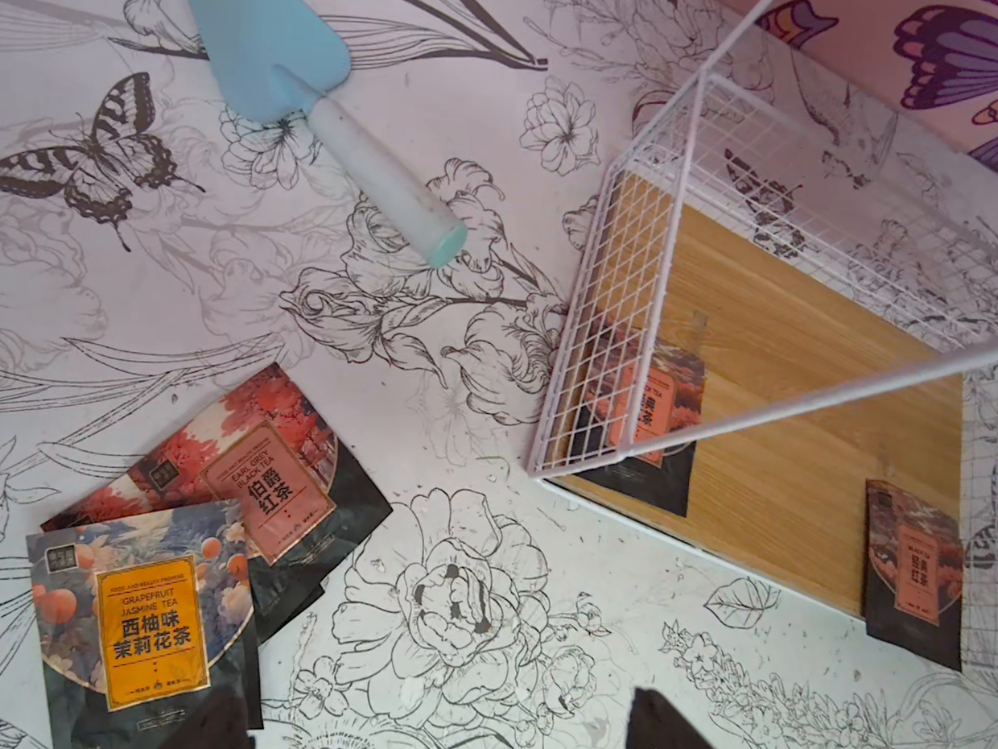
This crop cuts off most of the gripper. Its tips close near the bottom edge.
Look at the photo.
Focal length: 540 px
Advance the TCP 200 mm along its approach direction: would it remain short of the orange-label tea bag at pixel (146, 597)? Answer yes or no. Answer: No
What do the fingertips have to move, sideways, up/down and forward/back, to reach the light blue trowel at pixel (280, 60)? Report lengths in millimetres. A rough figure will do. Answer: Left 85 mm, up 114 mm, forward 278 mm
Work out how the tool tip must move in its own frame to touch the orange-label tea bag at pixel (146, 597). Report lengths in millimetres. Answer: Left 119 mm, down 74 mm, forward 102 mm
